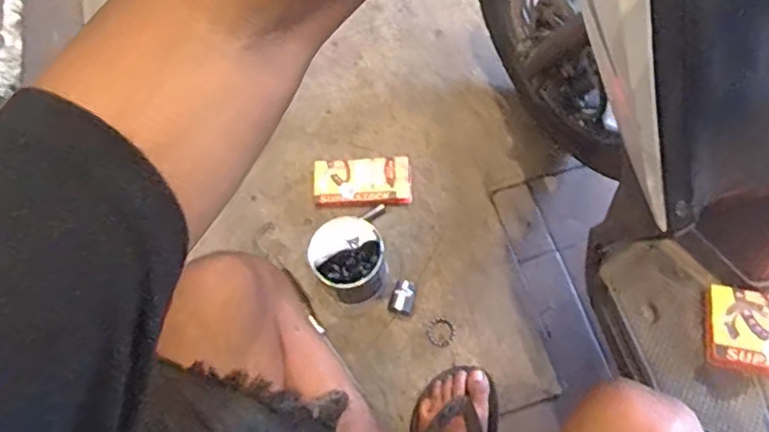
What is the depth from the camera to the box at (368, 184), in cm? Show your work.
Edge pixels: (313, 183), (412, 180)
Physical span across the line of sight ≈ 16.7 cm
Span in pixels = sqrt((412 - 313)^2 + (183 - 180)^2) = 99 px
Focal length ≈ 610 px
Distance from the camera = focal length * physical span / span in pixels = 610 * 16.7 / 99 = 102.9 cm
